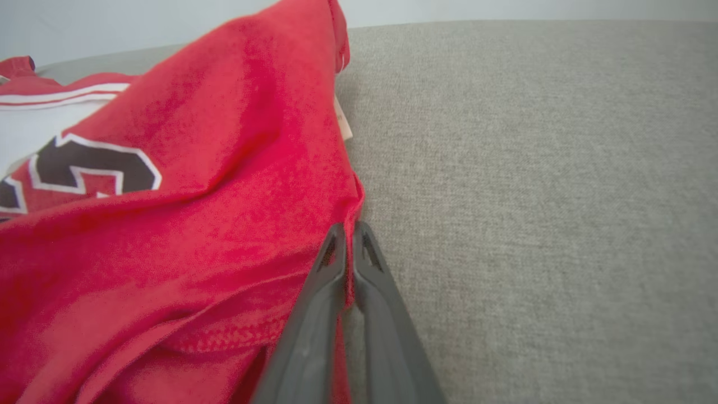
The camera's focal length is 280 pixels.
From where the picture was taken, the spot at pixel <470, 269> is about 10 cm away.
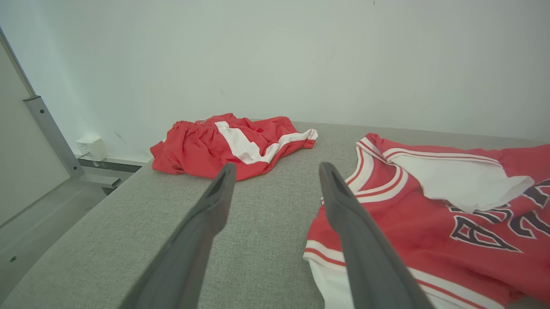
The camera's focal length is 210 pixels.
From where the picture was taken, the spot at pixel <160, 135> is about 73 cm away.
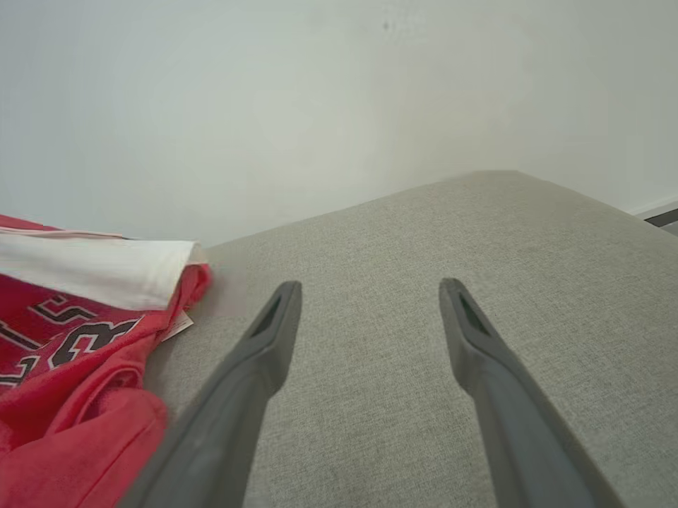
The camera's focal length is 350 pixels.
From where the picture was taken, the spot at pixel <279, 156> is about 56 cm away.
